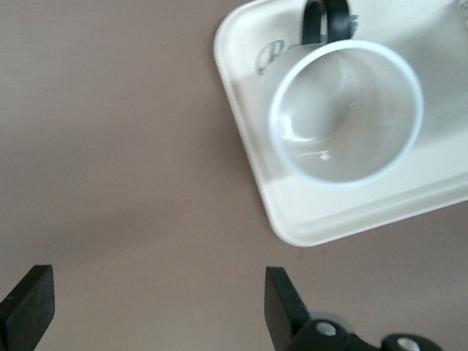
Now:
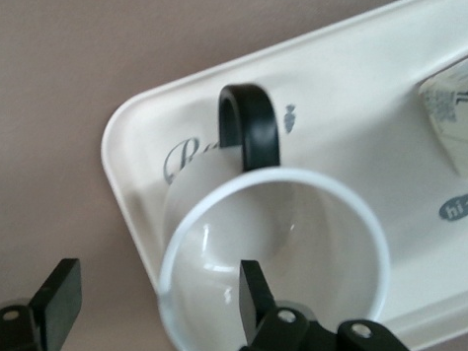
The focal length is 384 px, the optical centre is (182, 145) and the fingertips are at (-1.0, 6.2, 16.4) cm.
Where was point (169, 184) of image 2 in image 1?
[260, 75]
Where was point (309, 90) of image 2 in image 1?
[371, 2]
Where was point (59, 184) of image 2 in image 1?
[182, 74]
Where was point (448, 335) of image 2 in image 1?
[465, 198]
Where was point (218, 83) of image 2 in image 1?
out of view
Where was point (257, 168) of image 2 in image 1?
[335, 43]
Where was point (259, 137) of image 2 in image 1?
[338, 23]
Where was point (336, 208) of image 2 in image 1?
[386, 76]
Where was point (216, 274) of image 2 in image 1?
[294, 142]
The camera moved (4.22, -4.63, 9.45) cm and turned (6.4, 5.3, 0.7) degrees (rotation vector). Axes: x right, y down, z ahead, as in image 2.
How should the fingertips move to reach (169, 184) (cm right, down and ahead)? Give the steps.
In image 1: (260, 75)
Lens distortion: small
Without the rotation = (260, 75) rotated by (-6.4, -5.3, -0.7) degrees = (222, 119)
Shift in y = 119 - 184 = -65 px
Pixels from centre = 119 - 145 = -26 px
Depth = (focal length * move down - pixels from centre * move ahead) / shift = (384 * (-4.63) - (-26) * 9.45) / (-65) = (-1777.92 - (-245.7)) / (-65) = -1532.22 / (-65) = 23.6 cm
Right of the camera = (x - centre x) * depth / focal length = (169 - 182) * 23.6 / 384 = -0.8 cm
Down from the camera = (y - centre y) * depth / focal length = (184 - 145) * 23.6 / 384 = 2.4 cm
Offset = (right, down, depth) - fingertips = (-0.8, 2.4, 23.6) - (-1.0, 6.2, 16.4) = (0.2, -3.8, 7.2) cm
Between the fingers? no
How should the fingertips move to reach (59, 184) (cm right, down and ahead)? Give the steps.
In image 1: (182, 74)
Lens distortion: small
Without the rotation = (182, 74) rotated by (-6.4, -5.3, -0.7) degrees = (146, 118)
Shift in x = 146 - 59 = 87 px
Pixels from centre = 146 - 182 = -36 px
Depth = (focal length * move right - pixels from centre * move ahead) / shift = (384 * 4.22 - (-36) * 9.45) / 87 = (1620.48 - (-340.2)) / 87 = 1960.68 / 87 = 22.5 cm
Right of the camera = (x - centre x) * depth / focal length = (59 - 182) * 22.5 / 384 = -7.2 cm
Down from the camera = (y - centre y) * depth / focal length = (184 - 145) * 22.5 / 384 = 2.3 cm
Offset = (right, down, depth) - fingertips = (-7.2, 2.3, 22.5) - (-1.0, 6.2, 16.4) = (-6.2, -3.9, 6.1) cm
Between the fingers? no
